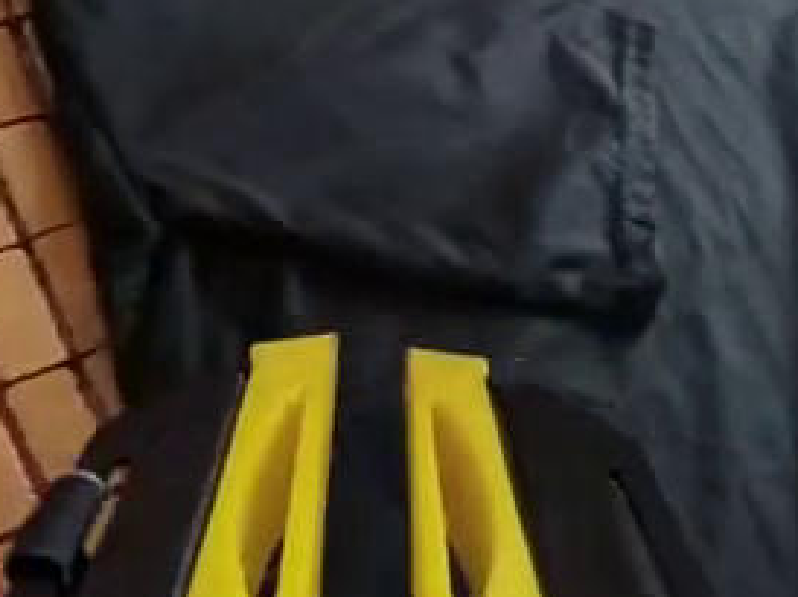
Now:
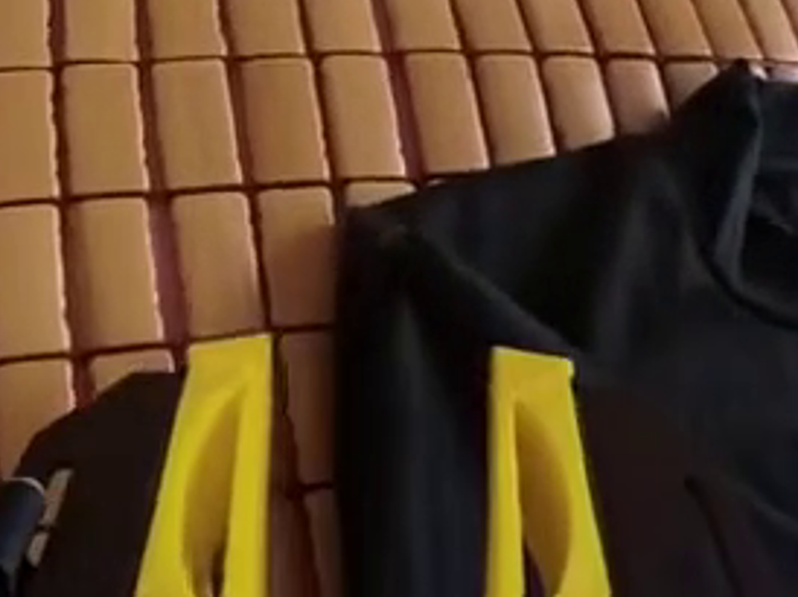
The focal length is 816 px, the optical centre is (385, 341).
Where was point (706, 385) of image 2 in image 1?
out of view
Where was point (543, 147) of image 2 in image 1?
out of view
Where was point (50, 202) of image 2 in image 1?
out of view
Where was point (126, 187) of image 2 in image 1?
out of view
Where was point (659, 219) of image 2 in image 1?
out of view
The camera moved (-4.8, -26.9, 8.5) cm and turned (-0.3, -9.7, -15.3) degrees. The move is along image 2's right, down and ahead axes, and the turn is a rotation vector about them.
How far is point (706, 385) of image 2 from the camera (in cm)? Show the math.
Match in image 1: out of view, so can't triangulate
Depth by eye ≈ 25.0 cm
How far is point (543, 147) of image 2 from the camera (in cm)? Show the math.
Match in image 1: out of view, so can't triangulate
Depth by eye ≈ 25.7 cm
